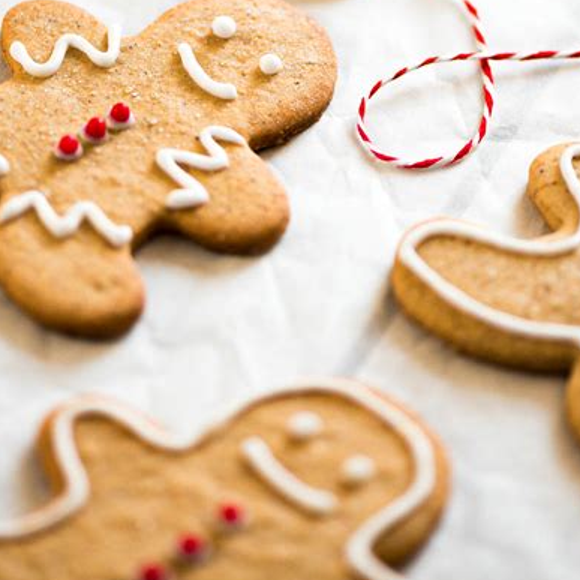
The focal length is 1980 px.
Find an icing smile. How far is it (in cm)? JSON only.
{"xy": [287, 480], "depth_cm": 27.5}
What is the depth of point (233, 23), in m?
0.323
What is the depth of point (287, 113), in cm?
31.6
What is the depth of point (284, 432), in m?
0.280
